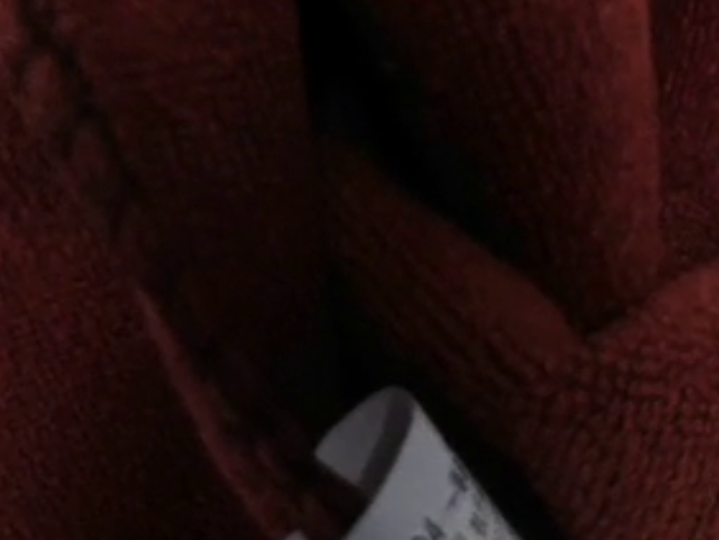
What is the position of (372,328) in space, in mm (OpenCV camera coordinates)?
(1, 5, 68)

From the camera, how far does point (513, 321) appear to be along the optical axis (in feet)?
0.221

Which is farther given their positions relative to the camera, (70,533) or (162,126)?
(70,533)

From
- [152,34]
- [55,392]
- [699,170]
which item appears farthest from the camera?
[699,170]

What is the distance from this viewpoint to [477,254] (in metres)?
0.071

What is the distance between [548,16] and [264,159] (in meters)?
0.024

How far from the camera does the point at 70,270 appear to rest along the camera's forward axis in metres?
0.076

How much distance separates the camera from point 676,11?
0.093 m

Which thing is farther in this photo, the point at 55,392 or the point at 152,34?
the point at 55,392

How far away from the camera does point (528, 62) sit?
0.064m

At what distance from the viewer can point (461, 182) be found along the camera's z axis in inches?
2.79

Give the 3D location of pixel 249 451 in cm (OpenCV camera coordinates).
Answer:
(-0.8, 1.2, 5.8)

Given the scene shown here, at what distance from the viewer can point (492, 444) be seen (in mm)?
66

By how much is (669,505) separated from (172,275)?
4.3cm

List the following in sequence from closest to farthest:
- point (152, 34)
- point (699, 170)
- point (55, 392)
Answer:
point (152, 34) → point (55, 392) → point (699, 170)

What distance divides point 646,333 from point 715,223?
0.048 metres

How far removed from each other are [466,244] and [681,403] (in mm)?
22

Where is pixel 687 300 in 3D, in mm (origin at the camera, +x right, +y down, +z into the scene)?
(27, 3, 69)

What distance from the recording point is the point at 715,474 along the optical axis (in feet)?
0.219

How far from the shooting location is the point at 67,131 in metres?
0.054

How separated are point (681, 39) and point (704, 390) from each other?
48mm

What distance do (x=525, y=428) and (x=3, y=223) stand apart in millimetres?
47

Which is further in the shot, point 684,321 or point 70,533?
point 70,533
